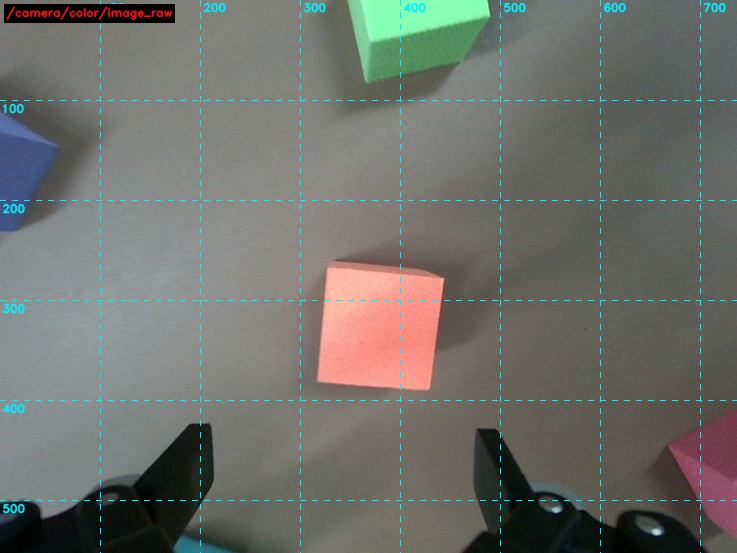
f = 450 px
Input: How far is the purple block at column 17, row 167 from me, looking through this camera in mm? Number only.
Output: 245
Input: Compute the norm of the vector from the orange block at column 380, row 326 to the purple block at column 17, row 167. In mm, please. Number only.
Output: 219
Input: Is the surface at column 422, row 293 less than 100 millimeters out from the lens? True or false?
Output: false
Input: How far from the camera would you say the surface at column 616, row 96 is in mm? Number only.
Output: 278
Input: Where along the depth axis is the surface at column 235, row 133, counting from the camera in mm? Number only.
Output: 269
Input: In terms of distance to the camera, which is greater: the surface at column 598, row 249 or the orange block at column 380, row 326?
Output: surface at column 598, row 249
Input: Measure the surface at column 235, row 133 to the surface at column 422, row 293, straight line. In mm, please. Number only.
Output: 151
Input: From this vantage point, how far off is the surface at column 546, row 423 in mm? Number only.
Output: 302
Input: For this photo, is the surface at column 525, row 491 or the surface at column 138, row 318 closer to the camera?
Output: surface at column 525, row 491
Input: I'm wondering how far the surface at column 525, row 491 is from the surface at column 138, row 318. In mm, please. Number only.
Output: 252
